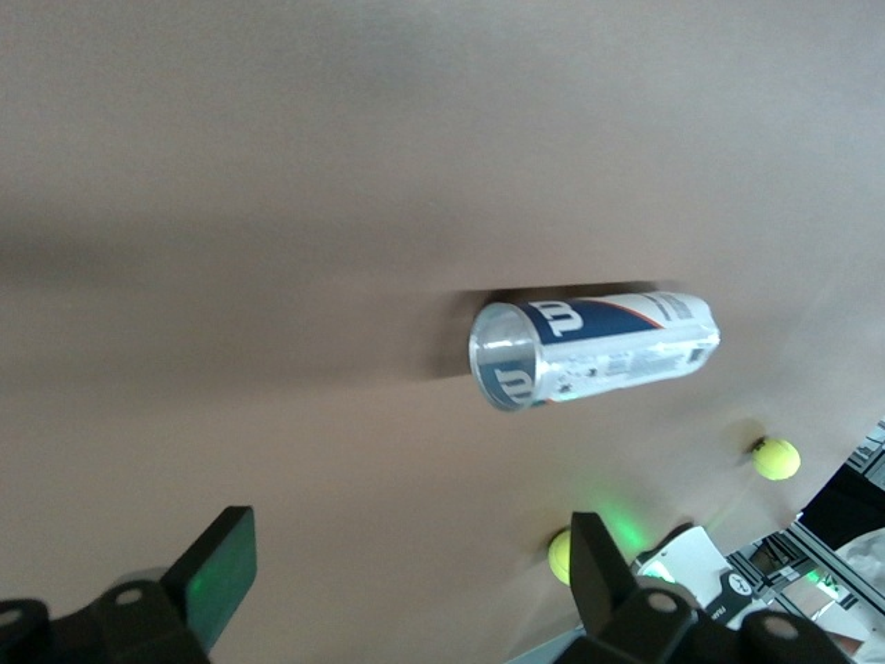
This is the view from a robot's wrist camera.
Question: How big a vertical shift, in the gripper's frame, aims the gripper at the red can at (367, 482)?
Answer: can't see any red can

